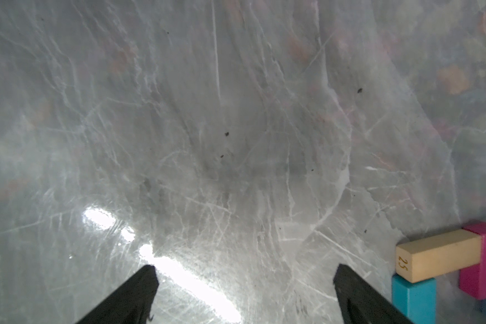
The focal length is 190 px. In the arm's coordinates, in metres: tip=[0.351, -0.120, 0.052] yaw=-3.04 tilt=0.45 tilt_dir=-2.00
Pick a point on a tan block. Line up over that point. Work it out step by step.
Tan block: pixel (429, 257)
Where the gripper would land: (238, 238)
Error right in the image ≈ 0.156 m
Error up in the image ≈ -0.024 m
Image right, in the arm's axes = (cos(yaw), sin(yaw)) = (cos(-3.04), sin(-3.04)) = (-0.995, -0.101)
Image up, in the arm's axes = (-sin(yaw), cos(yaw)) = (0.101, -0.995)
Move = error right * image right + error up * image up = 0.156 * (-0.995, -0.101) + (-0.024) * (0.101, -0.995) = (-0.158, 0.008) m
Goal = tip + move = (0.351, -0.120) + (-0.158, 0.008) = (0.193, -0.112) m
Length of the move = sqrt((-0.158)^2 + 0.008^2) = 0.158 m
Lined up before the move (within 0.02 m)? 0.158 >= 0.02, so no
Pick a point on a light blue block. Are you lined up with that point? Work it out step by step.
Light blue block: pixel (412, 296)
Where the gripper would land: (238, 238)
Error right in the image ≈ 0.144 m
Error up in the image ≈ -0.055 m
Image right, in the arm's axes = (cos(yaw), sin(yaw)) = (cos(-3.04), sin(-3.04)) = (-0.995, -0.101)
Image up, in the arm's axes = (-sin(yaw), cos(yaw)) = (0.101, -0.995)
Move = error right * image right + error up * image up = 0.144 * (-0.995, -0.101) + (-0.055) * (0.101, -0.995) = (-0.149, 0.040) m
Goal = tip + move = (0.351, -0.120) + (-0.149, 0.040) = (0.202, -0.080) m
Length of the move = sqrt((-0.149)^2 + 0.040^2) = 0.154 m
Lined up (within 0.02 m)? 0.154 >= 0.02, so no
